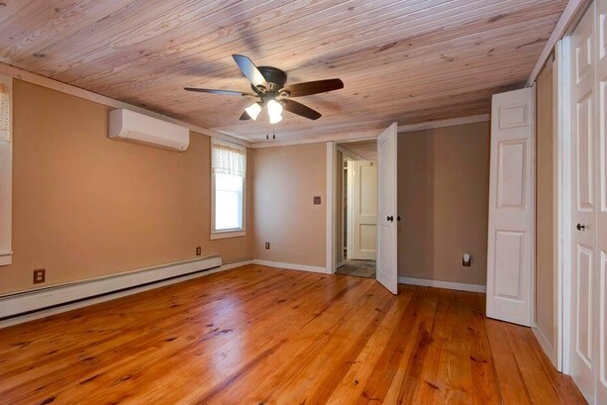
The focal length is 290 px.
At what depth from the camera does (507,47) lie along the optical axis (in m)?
2.05

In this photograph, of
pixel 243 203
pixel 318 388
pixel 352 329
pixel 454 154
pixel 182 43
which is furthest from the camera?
pixel 243 203

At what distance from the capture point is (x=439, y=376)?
68.9 inches

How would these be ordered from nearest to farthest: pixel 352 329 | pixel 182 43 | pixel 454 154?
pixel 182 43, pixel 352 329, pixel 454 154

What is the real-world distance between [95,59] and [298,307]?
2759mm

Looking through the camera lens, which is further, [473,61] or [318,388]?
[473,61]

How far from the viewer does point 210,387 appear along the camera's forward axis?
64.4 inches

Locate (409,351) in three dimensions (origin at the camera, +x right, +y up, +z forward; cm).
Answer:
(75, -105, 207)

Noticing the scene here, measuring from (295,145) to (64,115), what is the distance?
2927 millimetres

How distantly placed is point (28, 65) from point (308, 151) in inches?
129

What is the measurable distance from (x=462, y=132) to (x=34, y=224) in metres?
4.59

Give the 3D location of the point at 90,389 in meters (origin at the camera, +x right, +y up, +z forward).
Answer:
(-1.17, -1.03, 1.60)

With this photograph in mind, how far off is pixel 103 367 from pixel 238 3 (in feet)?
7.57

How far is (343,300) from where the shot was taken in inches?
126

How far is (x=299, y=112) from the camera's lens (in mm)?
2558

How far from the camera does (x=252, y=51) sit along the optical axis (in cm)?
211

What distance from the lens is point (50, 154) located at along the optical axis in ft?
8.70

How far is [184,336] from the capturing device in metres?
2.29

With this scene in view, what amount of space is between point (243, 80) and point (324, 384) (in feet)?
7.94

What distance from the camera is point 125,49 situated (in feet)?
6.92

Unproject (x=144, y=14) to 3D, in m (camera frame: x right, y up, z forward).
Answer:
(-0.93, 1.10, 1.72)

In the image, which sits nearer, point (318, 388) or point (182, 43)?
point (318, 388)

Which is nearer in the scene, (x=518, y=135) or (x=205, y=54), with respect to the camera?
(x=205, y=54)
